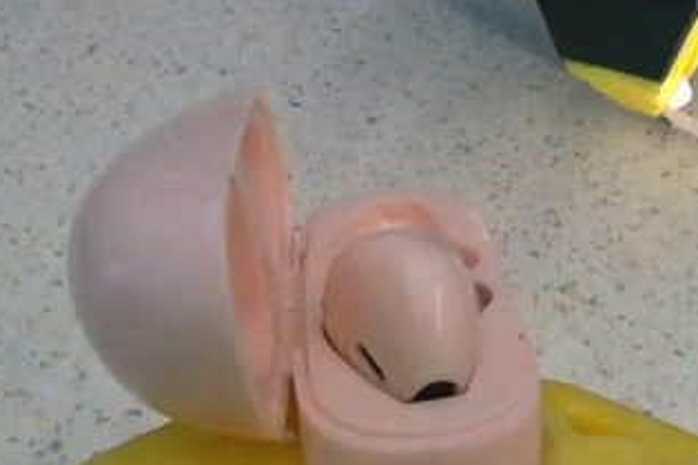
> Suppose another picture is butted against this photo's right edge. Is the lid nearer that shared border than the opposite edge?
no
> If the centre marker had to be moved to sit on the lid, should the marker go left or right?
left
